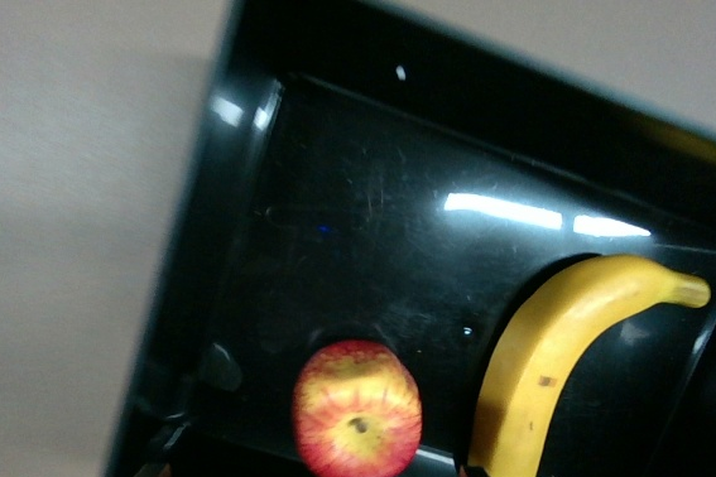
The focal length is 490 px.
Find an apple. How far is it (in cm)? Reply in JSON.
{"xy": [358, 403], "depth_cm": 24.0}
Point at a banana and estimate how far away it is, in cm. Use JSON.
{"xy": [599, 290], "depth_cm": 26.4}
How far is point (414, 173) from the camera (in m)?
0.284
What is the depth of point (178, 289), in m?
0.211
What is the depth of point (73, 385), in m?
0.300
